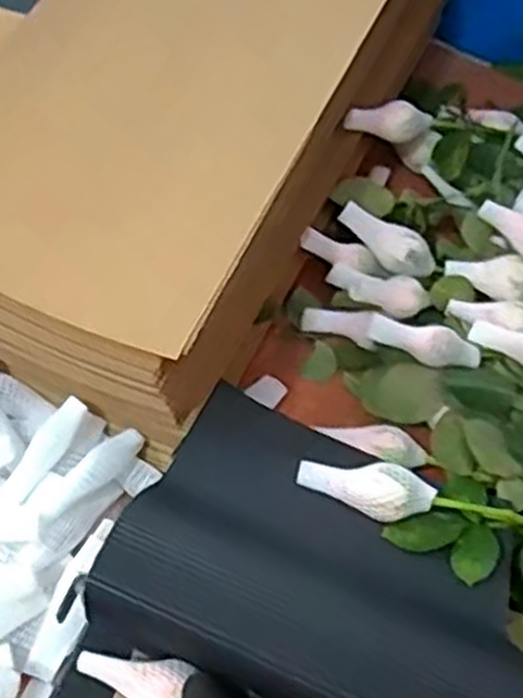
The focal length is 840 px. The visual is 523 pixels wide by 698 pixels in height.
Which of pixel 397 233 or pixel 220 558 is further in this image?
pixel 397 233

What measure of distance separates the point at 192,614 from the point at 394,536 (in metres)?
0.17

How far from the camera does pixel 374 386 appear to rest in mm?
622

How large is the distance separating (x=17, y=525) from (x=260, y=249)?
9.68 inches

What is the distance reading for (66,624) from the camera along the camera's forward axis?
484 millimetres

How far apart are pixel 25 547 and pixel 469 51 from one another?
67.2 centimetres

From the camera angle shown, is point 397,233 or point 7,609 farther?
point 397,233

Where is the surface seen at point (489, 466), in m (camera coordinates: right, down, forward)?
(0.153, 0.081, 0.581)

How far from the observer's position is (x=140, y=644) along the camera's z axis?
17.31 inches

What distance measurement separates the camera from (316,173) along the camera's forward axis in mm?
659

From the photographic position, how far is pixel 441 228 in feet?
2.46

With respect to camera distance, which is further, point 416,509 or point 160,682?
point 416,509

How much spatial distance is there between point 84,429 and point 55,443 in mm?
22

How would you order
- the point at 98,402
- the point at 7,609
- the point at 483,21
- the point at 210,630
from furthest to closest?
the point at 483,21
the point at 98,402
the point at 7,609
the point at 210,630

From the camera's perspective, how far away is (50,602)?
491 mm

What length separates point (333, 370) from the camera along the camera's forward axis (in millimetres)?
643

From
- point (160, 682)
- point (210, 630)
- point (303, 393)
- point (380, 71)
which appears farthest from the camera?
point (380, 71)

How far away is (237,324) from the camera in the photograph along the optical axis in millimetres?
575

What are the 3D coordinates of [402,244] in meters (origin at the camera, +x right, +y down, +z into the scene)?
(0.107, -0.079, 0.664)

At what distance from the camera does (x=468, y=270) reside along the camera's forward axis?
0.67 meters

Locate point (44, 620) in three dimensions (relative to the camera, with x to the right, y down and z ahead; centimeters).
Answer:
(-13.1, 16.4, 48.6)

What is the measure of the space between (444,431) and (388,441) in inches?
1.57

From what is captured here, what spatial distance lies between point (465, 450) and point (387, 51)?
1.255ft
